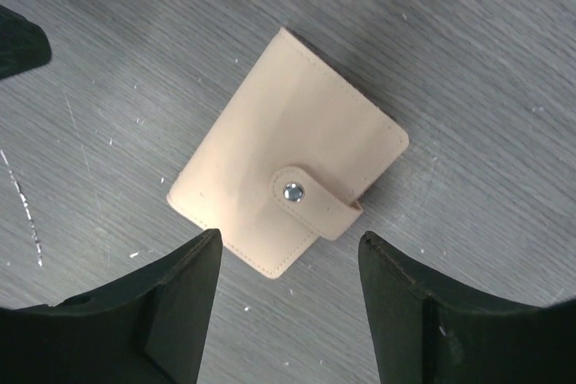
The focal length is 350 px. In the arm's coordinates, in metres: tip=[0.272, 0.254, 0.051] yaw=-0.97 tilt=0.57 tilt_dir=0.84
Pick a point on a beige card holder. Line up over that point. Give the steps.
Beige card holder: pixel (263, 171)
Spot straight below the gripper: (294, 220)
Error right in the image ~ -0.016 m
Error up in the image ~ 0.023 m
Image right, in the arm's axes = (cos(yaw), sin(yaw)) = (cos(-0.97), sin(-0.97)) = (0.565, -0.825)
Image up, in the arm's axes = (-sin(yaw), cos(yaw)) = (0.825, 0.565)
Move = error right * image right + error up * image up = -0.016 * (0.565, -0.825) + 0.023 * (0.825, 0.565) = (0.010, 0.026) m
Target = tip + move = (0.272, 0.254) + (0.010, 0.026) = (0.282, 0.280) m
Distance to move = sqrt(0.010**2 + 0.026**2) = 0.028 m
Lined up before moving (within 0.02 m)? 0.028 >= 0.02, so no
